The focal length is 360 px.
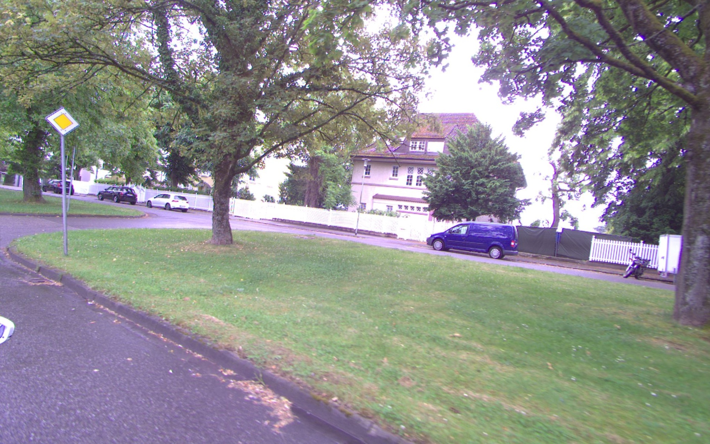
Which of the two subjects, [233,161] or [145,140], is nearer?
[233,161]

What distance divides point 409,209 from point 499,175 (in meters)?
9.88

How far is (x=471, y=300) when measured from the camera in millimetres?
6950

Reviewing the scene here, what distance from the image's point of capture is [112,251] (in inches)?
350

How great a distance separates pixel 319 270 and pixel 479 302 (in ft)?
12.1

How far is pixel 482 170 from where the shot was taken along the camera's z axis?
2377 centimetres

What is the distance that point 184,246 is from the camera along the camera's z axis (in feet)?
34.3

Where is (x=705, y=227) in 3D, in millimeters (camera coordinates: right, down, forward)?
(5343, -62, 5589)

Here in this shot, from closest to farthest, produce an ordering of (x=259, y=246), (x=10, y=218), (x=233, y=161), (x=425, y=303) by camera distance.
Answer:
(x=425, y=303) → (x=233, y=161) → (x=259, y=246) → (x=10, y=218)

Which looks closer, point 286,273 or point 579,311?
point 579,311

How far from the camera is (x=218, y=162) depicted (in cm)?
1057

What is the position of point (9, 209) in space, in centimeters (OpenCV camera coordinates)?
(-1505, -93, 1580)

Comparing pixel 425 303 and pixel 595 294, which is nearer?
pixel 425 303

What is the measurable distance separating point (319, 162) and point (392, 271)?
77.8ft

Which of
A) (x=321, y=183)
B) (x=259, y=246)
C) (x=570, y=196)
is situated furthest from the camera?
(x=570, y=196)

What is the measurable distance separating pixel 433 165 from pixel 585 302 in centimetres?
2642

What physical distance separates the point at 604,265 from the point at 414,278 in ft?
55.8

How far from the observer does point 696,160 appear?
5.79 meters

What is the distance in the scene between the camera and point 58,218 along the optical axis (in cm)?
1592

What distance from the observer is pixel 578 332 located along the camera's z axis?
5321 mm

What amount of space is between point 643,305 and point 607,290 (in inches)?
56.3

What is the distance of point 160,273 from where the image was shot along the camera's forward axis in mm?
7202

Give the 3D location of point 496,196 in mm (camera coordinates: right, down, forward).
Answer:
(8588, -2094, 22401)
